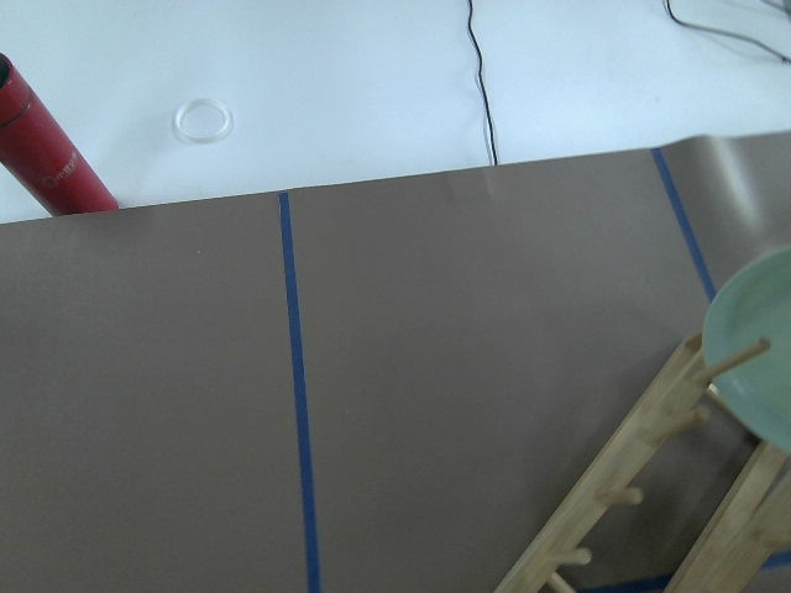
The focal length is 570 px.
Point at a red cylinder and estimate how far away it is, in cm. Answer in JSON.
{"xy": [37, 151], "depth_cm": 52.0}
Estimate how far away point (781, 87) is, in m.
0.805
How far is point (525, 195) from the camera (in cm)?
60.8
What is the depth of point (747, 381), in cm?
42.5
